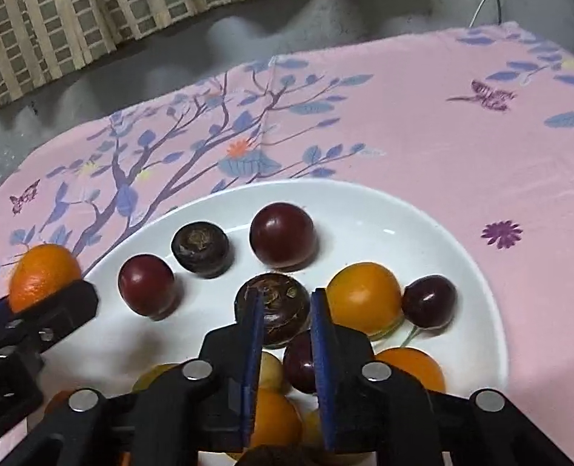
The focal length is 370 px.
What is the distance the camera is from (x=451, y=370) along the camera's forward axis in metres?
0.150

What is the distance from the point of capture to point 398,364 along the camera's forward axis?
0.135m

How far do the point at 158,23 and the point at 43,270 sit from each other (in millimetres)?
802

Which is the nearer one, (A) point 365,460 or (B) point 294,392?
(A) point 365,460

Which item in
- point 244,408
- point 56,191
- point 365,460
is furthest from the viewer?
point 56,191

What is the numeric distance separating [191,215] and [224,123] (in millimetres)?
186

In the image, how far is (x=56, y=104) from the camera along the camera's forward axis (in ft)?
3.286

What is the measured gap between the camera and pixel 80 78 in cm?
94.7

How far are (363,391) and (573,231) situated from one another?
0.196 m

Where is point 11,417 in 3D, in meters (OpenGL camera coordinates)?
(-0.077, -0.054, -0.074)

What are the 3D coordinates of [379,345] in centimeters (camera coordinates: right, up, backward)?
(4.6, -5.6, -17.7)

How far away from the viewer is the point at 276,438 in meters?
0.130

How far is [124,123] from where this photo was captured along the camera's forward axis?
20.61 inches

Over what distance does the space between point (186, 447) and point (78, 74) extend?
1.194 meters

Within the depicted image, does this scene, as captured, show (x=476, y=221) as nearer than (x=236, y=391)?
No

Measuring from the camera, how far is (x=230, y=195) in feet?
0.868

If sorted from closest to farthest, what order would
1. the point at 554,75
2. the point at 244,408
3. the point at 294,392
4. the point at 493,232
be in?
1. the point at 244,408
2. the point at 294,392
3. the point at 493,232
4. the point at 554,75

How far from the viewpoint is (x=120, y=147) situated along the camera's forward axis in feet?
1.494

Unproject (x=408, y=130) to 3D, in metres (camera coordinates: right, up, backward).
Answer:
(0.111, 0.092, -0.318)

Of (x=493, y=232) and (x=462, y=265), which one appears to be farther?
(x=493, y=232)

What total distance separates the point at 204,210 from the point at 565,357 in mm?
247

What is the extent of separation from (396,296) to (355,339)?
0.273 ft

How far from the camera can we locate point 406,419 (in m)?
0.065
